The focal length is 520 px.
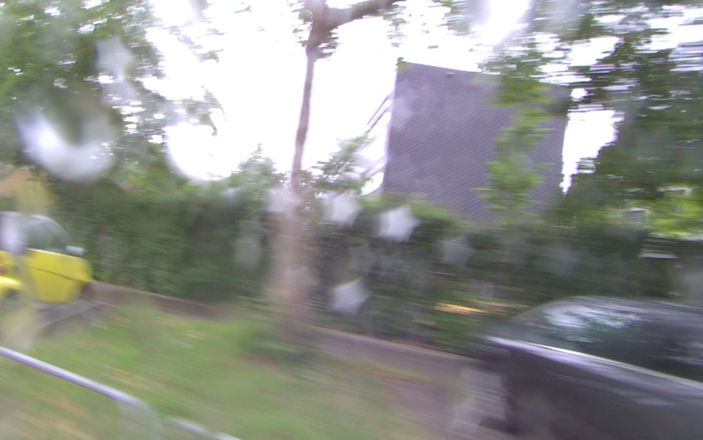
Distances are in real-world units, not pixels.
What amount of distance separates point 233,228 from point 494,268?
17.7 feet

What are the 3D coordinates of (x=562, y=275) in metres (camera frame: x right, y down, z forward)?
(3.13, 0.80, 8.06)

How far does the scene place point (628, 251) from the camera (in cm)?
768

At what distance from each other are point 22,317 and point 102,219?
7096 mm

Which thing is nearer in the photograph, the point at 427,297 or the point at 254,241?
the point at 427,297

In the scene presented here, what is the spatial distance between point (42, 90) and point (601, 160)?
35.9 feet

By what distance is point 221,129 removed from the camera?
680 inches

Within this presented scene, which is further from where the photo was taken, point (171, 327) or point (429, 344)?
point (429, 344)

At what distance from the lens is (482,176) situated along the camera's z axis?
31.4 meters

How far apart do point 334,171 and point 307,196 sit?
13211 millimetres

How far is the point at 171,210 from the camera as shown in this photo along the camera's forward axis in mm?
11724

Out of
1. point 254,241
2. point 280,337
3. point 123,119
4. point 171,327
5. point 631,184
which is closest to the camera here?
point 280,337

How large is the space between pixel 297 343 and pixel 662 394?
3.93 m

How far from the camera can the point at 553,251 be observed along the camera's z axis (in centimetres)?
806

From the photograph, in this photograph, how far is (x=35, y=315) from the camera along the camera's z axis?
6.53 meters

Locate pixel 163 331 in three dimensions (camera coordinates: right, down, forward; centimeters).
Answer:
(-260, 148, 699)

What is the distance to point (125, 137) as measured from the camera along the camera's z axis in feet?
47.8

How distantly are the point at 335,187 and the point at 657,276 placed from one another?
13.1 m

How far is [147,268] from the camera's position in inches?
473

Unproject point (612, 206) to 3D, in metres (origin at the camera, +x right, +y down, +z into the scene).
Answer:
(3.66, -0.17, 7.77)

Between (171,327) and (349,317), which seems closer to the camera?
(171,327)

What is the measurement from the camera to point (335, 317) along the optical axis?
9.78 meters

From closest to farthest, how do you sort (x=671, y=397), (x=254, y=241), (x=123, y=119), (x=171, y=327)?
(x=671, y=397) < (x=171, y=327) < (x=254, y=241) < (x=123, y=119)
